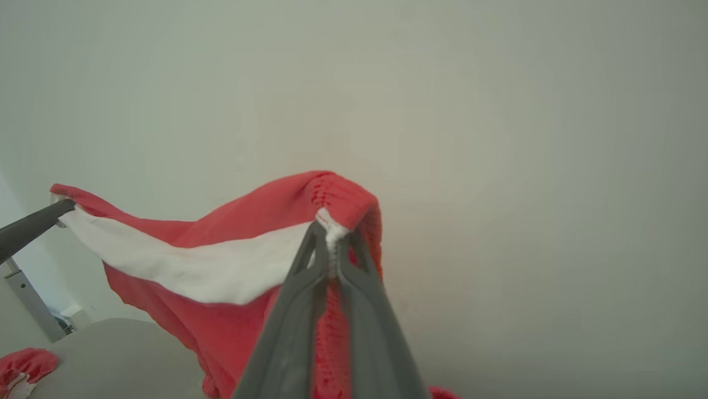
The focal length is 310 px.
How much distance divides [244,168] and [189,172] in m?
0.12

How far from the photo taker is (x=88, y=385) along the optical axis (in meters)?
0.38

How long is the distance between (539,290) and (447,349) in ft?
0.46

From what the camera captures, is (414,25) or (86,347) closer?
(414,25)

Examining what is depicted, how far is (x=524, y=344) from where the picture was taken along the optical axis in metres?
0.35

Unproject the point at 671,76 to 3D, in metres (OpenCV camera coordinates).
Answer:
(0.241, -0.093, 0.225)

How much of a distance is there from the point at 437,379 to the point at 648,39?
1.401 feet

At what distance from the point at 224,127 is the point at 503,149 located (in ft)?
1.14

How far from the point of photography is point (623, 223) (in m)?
0.27

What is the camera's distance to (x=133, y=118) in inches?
19.09

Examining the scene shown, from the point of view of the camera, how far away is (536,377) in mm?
357

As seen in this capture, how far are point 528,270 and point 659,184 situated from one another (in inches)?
5.18

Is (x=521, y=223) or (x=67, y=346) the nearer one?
(x=521, y=223)

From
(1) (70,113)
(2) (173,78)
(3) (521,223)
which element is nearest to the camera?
(3) (521,223)

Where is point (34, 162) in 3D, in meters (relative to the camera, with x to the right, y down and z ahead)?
(-0.788, -0.092, 0.690)

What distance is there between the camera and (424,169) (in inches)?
12.76

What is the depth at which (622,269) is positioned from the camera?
28.4 cm

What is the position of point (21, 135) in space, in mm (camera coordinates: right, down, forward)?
(-819, -156, 681)

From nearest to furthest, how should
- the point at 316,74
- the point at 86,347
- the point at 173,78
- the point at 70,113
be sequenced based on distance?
the point at 316,74 < the point at 173,78 < the point at 86,347 < the point at 70,113

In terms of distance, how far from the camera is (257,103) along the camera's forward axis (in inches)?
14.87

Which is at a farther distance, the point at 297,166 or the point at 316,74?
the point at 297,166

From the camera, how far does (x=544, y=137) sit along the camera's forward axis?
0.27m

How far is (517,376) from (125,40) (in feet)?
2.33
